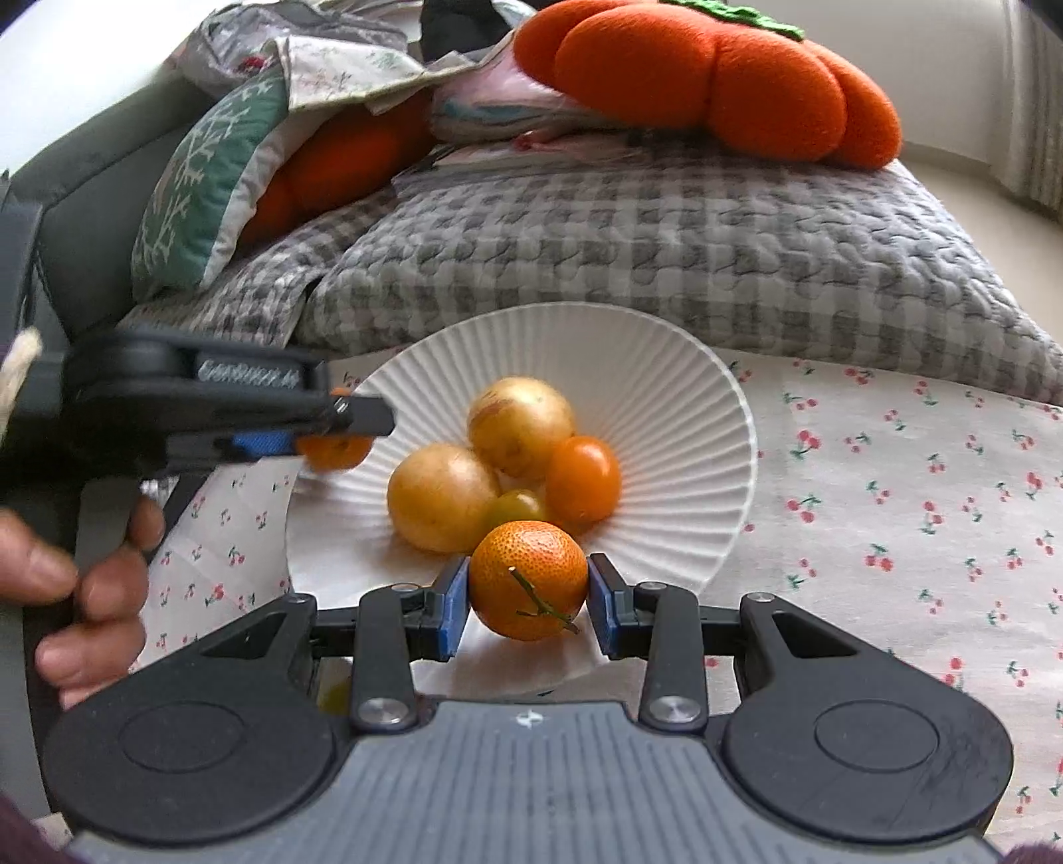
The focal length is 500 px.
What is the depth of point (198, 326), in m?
0.388
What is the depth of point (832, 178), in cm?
27.6
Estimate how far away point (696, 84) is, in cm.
25.7
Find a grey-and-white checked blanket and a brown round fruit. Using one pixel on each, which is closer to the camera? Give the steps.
Grey-and-white checked blanket: at (814, 262), depth ≈ 23.3 cm
Brown round fruit: at (440, 490), depth ≈ 19.6 cm
Depths: 19.6 < 23.3
Closer to the camera: brown round fruit
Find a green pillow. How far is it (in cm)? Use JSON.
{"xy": [212, 184], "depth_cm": 35.8}
